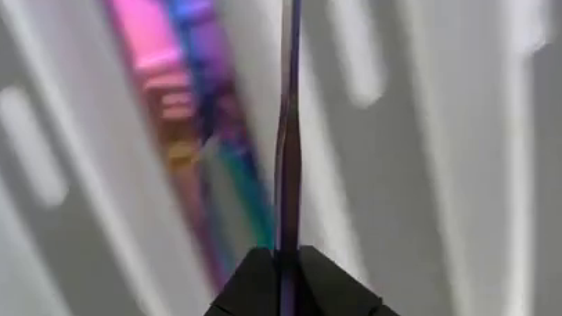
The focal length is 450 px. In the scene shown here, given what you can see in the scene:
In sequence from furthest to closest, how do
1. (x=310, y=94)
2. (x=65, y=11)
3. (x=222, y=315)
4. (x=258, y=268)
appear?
1. (x=310, y=94)
2. (x=65, y=11)
3. (x=258, y=268)
4. (x=222, y=315)

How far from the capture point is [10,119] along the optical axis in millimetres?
140

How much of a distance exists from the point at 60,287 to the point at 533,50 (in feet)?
0.623

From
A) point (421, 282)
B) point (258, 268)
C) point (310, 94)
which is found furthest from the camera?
point (421, 282)

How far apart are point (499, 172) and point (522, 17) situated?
5.4cm

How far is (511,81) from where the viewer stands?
0.169m

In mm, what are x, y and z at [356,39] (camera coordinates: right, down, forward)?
(25, -39, 156)

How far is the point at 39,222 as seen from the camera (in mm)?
149

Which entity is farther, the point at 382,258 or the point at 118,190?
the point at 382,258

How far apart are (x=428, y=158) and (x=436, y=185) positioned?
1.1 centimetres

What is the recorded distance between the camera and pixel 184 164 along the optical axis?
0.151 meters

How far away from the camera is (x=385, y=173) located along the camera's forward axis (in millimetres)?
169

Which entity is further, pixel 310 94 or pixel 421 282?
pixel 421 282

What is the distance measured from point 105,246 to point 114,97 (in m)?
0.053

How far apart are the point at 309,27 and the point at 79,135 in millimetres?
84

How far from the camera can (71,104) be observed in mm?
142

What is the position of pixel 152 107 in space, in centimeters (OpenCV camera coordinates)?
(-4.2, -1.6, 14.5)

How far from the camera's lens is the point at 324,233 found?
0.569 feet

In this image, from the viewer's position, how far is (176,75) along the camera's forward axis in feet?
0.473

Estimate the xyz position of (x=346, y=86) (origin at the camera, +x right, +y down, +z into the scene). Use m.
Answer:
(0.022, -0.024, 0.160)

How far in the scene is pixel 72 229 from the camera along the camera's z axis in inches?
5.95

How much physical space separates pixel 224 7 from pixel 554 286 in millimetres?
170
